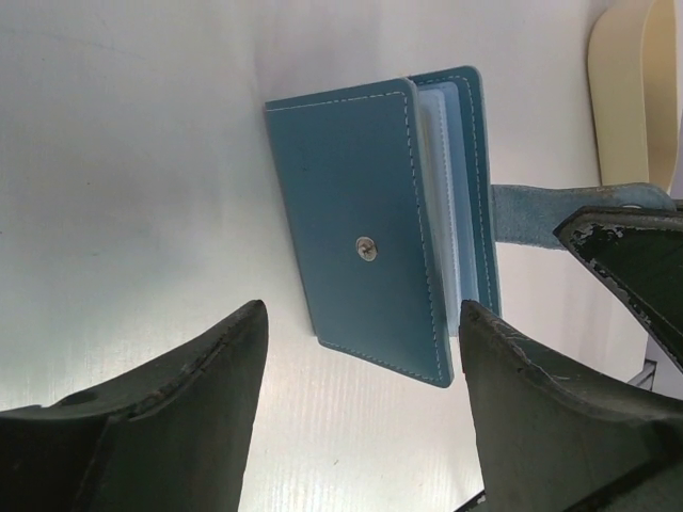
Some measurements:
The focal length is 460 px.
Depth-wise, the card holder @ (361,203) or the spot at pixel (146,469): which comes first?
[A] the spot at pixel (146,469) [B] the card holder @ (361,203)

[A]

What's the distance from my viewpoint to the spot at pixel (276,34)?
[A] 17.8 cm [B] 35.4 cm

[A]

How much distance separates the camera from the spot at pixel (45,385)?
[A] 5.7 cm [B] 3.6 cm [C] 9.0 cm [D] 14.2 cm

[D]

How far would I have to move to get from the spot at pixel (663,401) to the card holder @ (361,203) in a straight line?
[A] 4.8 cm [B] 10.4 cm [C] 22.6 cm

[B]

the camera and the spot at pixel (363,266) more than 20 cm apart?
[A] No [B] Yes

[A]

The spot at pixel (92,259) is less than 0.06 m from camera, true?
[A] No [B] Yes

[A]

